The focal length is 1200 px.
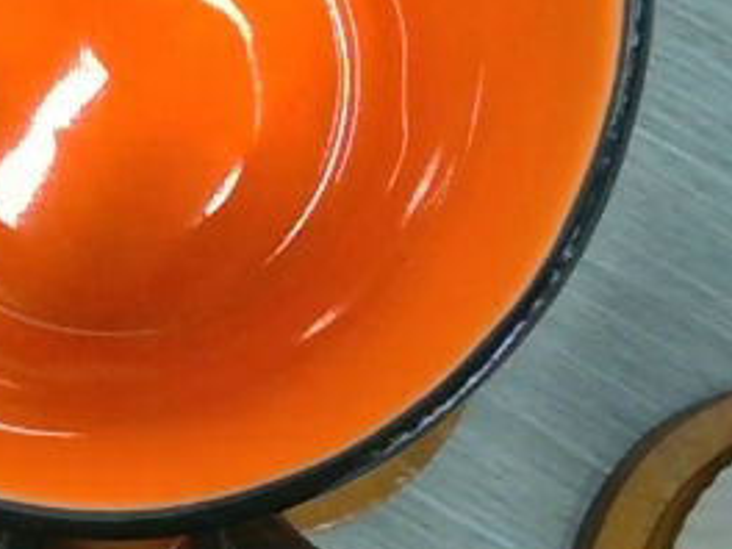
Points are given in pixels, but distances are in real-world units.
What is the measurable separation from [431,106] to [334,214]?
1.5 cm

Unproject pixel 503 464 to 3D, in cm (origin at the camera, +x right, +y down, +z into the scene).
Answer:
(2.9, 4.2, 27.2)

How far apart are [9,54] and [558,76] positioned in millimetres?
58

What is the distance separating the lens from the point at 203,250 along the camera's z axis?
12.7cm

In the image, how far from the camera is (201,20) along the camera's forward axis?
0.129 metres

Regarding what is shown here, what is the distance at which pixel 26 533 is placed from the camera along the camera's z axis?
4.04 inches

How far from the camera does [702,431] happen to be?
0.896 ft

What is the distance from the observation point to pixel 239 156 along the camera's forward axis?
12.9cm

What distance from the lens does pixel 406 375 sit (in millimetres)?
101

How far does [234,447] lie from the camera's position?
10.2cm

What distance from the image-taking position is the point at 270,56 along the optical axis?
0.130 m

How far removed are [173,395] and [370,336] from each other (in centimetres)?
1.9

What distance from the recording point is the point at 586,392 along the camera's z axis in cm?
27.9

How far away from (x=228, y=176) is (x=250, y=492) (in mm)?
42

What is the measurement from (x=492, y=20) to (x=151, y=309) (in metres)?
0.045

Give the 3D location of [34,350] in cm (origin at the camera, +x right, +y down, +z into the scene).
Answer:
(-3.4, 0.8, 11.9)

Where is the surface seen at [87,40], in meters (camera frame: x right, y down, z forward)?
(-0.030, -0.025, 0.127)
